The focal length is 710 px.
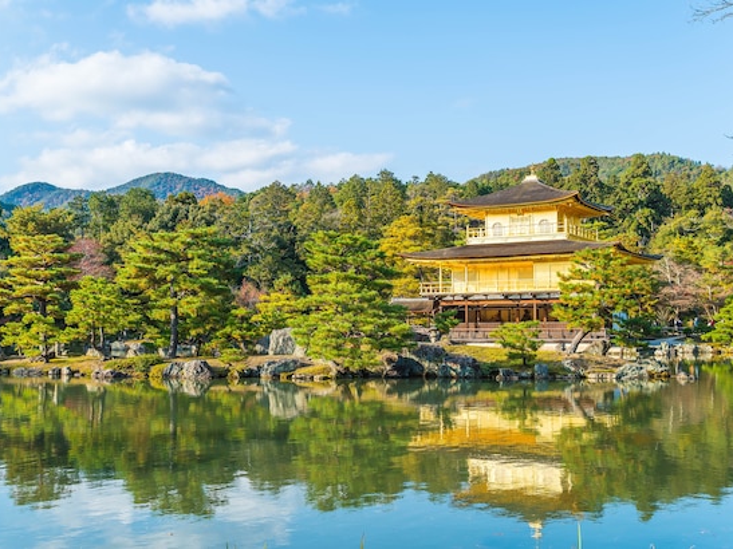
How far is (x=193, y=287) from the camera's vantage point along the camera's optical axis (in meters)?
24.9

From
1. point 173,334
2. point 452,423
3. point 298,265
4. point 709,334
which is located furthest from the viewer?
point 298,265

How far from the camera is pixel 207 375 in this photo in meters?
24.0

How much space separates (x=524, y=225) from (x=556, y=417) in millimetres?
16822

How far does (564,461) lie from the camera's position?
9992 millimetres

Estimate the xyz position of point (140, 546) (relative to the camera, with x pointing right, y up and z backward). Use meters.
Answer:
(-2.14, -2.58, -6.77)

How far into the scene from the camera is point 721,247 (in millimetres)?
39926

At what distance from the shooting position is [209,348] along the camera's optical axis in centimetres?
2696

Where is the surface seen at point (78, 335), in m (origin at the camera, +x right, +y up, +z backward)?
(-10.88, -2.30, -27.09)

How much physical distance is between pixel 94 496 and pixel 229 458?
236cm

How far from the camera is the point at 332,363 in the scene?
23.4m

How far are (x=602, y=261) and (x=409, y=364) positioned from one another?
7.15 m

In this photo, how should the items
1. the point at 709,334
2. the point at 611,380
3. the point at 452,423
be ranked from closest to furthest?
the point at 452,423 < the point at 611,380 < the point at 709,334

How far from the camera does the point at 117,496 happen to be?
27.9 feet

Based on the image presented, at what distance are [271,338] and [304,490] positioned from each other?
18.2 metres

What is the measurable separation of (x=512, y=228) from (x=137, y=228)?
2364 centimetres

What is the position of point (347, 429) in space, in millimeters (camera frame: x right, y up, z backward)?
(-346, -2862, -13214)

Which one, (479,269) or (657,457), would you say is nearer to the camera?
(657,457)

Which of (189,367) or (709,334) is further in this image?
(709,334)

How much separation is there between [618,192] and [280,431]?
51.5m

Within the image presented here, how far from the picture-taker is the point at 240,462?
10250mm

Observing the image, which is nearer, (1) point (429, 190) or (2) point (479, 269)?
(2) point (479, 269)

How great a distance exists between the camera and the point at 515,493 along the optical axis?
834 centimetres
